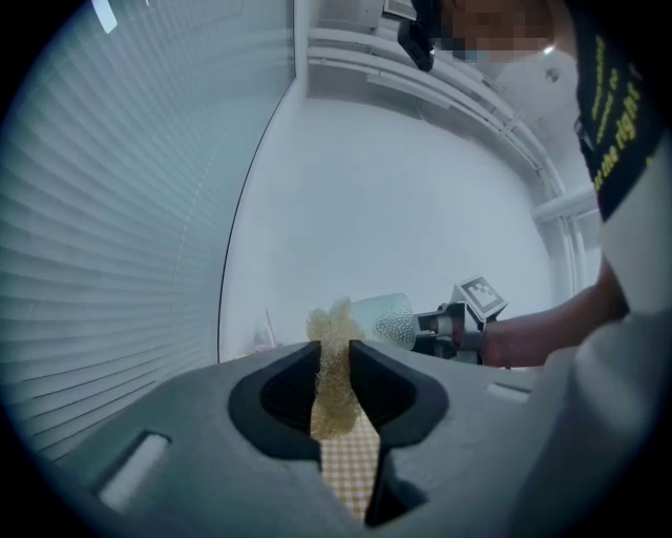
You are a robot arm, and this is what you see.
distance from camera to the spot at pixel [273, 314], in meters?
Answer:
The depth is 0.70 m.
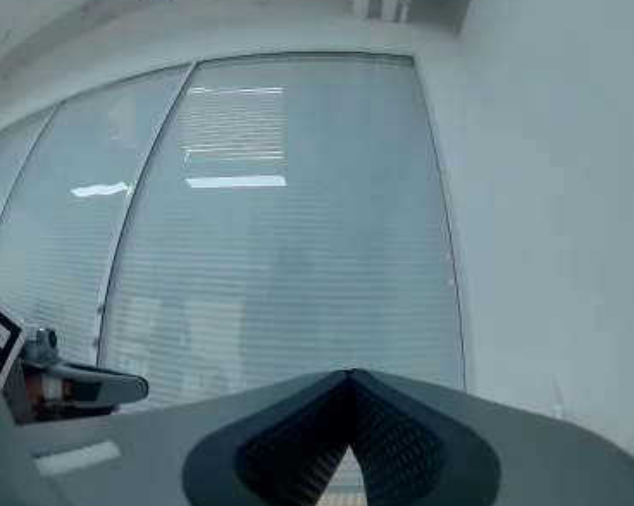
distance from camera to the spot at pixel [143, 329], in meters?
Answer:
The depth is 0.73 m.
